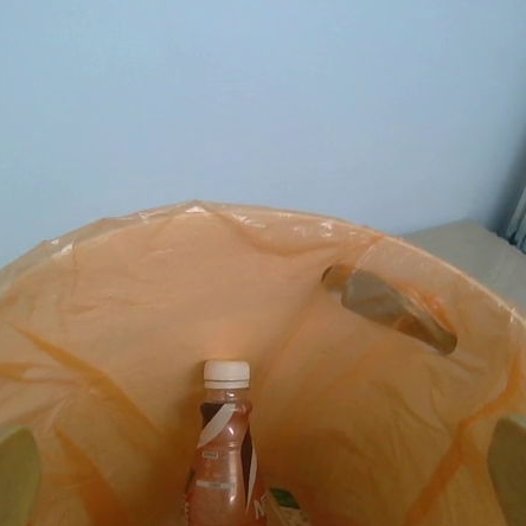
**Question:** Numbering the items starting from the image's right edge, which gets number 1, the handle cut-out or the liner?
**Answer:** the handle cut-out

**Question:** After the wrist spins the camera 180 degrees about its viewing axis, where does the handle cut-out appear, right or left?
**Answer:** left

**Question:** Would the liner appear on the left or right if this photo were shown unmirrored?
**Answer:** left

